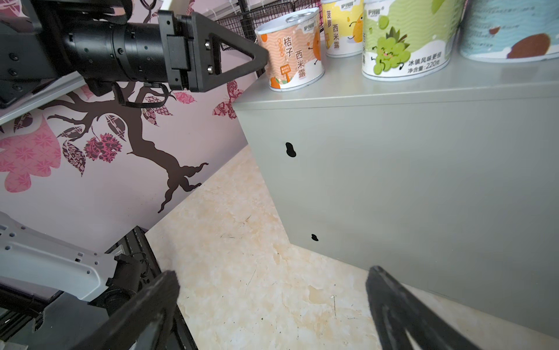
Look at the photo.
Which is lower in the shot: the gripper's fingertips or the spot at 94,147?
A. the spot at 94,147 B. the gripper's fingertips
B
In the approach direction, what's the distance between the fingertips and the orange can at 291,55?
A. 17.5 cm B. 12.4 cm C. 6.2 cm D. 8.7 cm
A
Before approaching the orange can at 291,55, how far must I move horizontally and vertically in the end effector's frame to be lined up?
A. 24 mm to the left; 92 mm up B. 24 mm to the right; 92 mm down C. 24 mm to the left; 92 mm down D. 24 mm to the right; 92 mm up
D
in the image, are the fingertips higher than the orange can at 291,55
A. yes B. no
B
